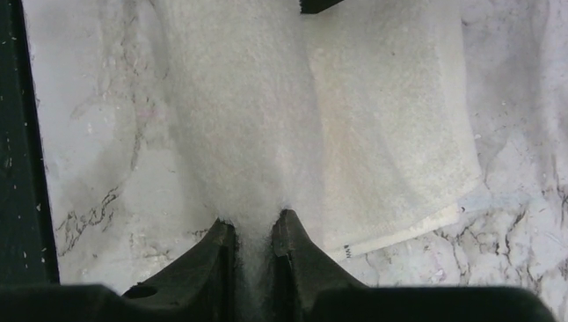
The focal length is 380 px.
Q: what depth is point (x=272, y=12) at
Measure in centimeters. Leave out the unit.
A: 15.5
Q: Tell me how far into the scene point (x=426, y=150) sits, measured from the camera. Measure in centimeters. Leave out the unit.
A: 18.7
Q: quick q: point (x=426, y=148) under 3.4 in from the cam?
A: no
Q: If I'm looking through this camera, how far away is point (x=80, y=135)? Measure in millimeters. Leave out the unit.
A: 176
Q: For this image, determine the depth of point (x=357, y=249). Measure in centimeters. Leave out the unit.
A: 19.4
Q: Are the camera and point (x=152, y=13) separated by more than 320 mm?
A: no
